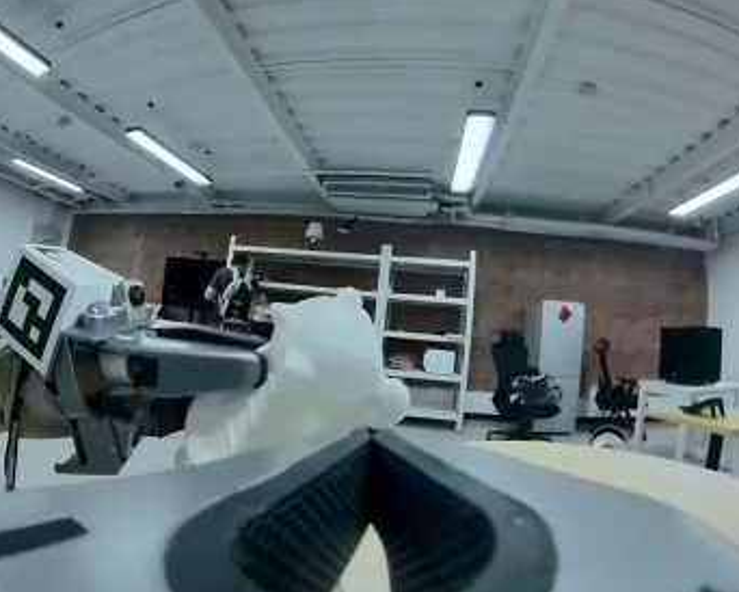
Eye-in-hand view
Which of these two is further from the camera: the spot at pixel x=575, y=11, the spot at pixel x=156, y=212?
The spot at pixel x=156, y=212
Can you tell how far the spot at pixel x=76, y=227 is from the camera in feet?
16.6 feet
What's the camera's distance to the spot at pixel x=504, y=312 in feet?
13.5 feet
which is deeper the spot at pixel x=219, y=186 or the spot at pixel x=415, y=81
The spot at pixel x=219, y=186
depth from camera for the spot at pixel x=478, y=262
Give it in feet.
13.8 feet
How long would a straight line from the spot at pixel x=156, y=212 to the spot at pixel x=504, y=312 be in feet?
18.4 feet
